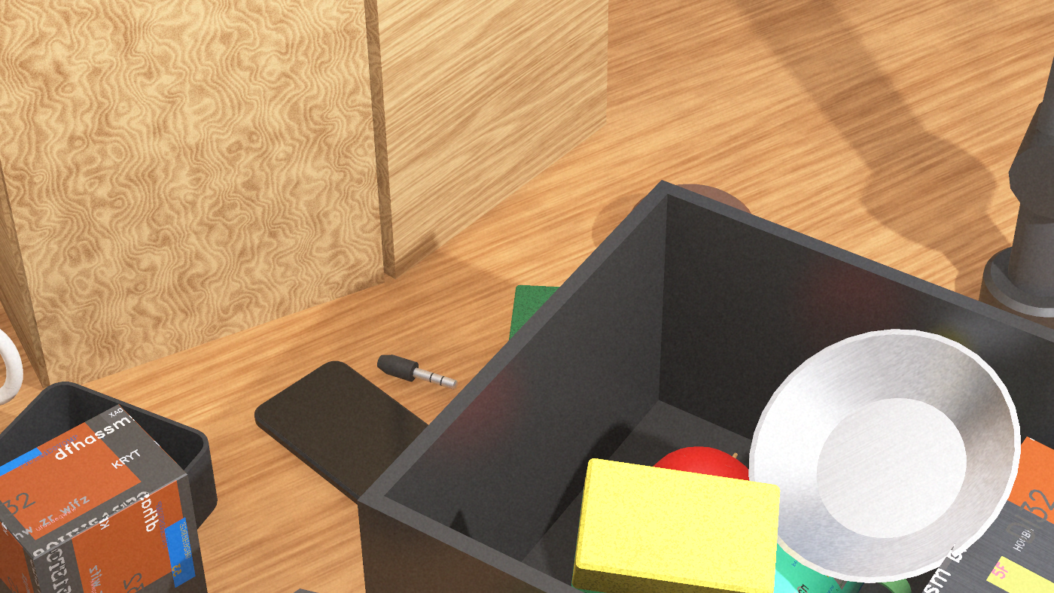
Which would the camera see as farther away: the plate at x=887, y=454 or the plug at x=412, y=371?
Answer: plug
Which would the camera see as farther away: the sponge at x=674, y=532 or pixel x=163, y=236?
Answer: pixel x=163, y=236
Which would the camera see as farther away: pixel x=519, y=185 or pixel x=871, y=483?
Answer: pixel x=519, y=185
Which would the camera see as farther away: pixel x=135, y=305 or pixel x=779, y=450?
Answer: pixel x=135, y=305
